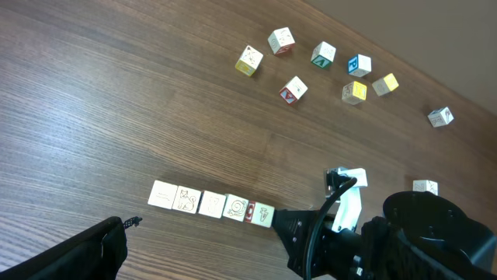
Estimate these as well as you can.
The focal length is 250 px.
forward gap from the gripper tips along the gripper's axis to the yellow cube seen at [354, 89] (cm)	37.6
forward gap from the gripper tips along the gripper's axis to the green-marked cube seen at [323, 54] (cm)	39.5
the yellow cube seen at [354, 89] lateral offset from jaws (cm; positive means right)	18.9
alignment offset from the tool axis to the green-marked cube seen at [323, 54] (cm; count right and up as positive)	13.0, 1.4
